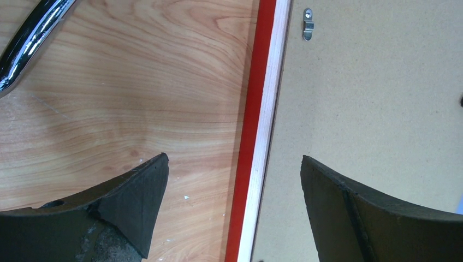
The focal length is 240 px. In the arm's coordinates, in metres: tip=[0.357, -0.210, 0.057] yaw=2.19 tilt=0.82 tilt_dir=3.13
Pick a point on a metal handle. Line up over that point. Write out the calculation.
Metal handle: pixel (29, 41)
Going straight down, the gripper lands at: (201, 141)
Offset right in the image ≈ -0.094 m
Offset up in the image ≈ 0.067 m
Image right, in the arm's axes = (cos(yaw), sin(yaw)) = (cos(2.19), sin(2.19)) = (-0.580, 0.814)
Image up, in the arm's axes = (-sin(yaw), cos(yaw)) = (-0.814, -0.580)
Move = offset right · image right + offset up · image up = -0.094 · (-0.580, 0.814) + 0.067 · (-0.814, -0.580) = (0.000, -0.115) m
New position = tip + move = (0.357, -0.210) + (0.000, -0.115) = (0.357, -0.325) m
Distance to move = √(0.000² + (-0.115)²) = 0.115 m
Lined up to begin with (within 0.02 m)? 0.115 ≥ 0.02, so no
